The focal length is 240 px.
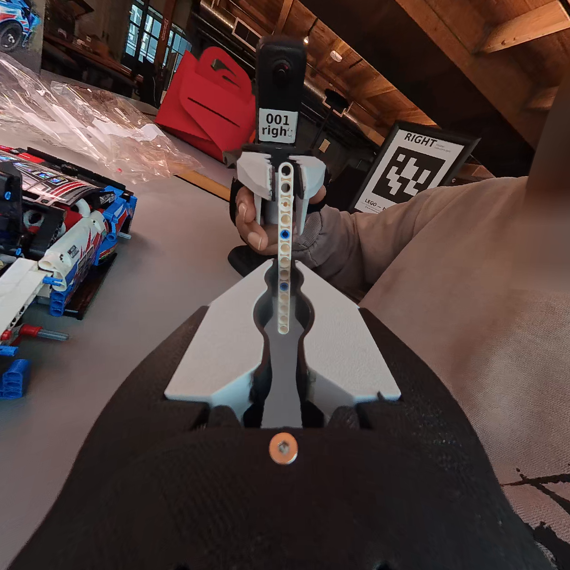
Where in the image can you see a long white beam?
[284,246]

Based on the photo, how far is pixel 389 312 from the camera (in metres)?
0.294

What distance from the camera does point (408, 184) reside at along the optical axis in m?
0.736

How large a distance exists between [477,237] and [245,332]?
0.299 metres

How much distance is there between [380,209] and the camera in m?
0.785

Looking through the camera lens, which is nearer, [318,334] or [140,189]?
[318,334]

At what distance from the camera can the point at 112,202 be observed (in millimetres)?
254

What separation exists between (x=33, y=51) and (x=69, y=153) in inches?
8.64

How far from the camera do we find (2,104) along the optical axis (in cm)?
36.4

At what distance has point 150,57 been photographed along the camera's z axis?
465.1 cm

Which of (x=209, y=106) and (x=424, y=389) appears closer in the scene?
(x=424, y=389)

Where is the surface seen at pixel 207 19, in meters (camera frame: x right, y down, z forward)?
(-1.601, -5.517, 4.968)

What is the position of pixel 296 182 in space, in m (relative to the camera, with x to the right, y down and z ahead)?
(0.007, -0.065, 0.150)

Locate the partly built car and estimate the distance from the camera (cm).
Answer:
[66,246], 17.3 cm

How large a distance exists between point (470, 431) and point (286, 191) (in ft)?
0.387

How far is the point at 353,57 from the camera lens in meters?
4.442

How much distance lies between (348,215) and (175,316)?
32.7cm

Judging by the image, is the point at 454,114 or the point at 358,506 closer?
the point at 358,506

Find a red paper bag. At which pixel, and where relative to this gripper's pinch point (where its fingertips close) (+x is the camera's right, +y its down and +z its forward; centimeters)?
(213, 101), offset (-25.1, -62.3, 68.0)

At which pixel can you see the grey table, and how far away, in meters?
[172, 234], 0.362 meters

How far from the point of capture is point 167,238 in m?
0.345
